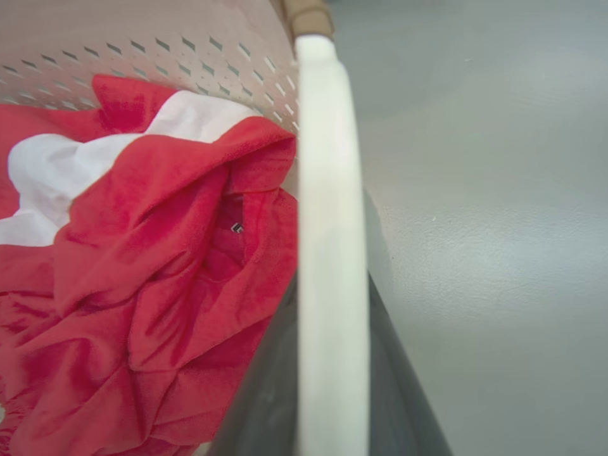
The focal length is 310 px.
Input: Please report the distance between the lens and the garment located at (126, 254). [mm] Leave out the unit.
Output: 147
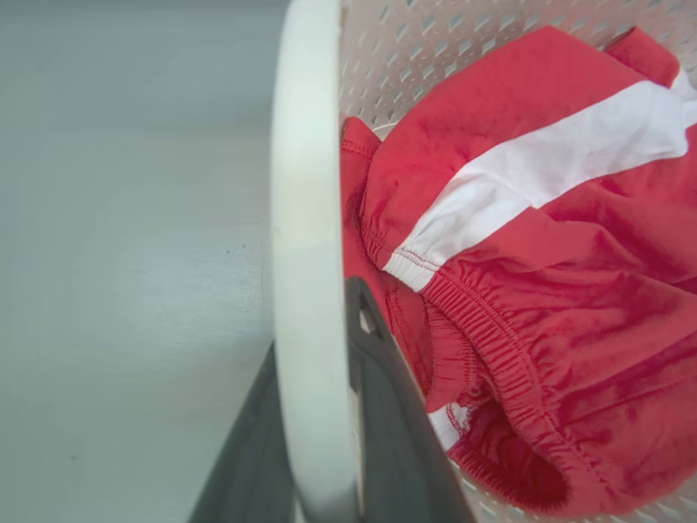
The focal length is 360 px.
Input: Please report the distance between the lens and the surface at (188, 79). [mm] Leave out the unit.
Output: 218
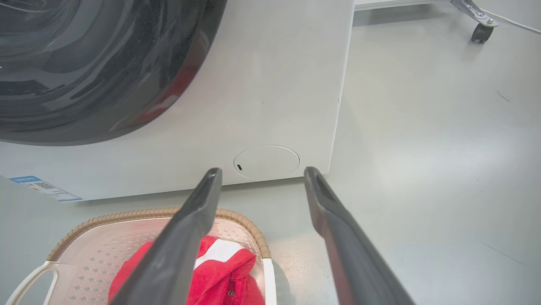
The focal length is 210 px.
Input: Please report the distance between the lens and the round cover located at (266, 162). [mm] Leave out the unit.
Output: 385
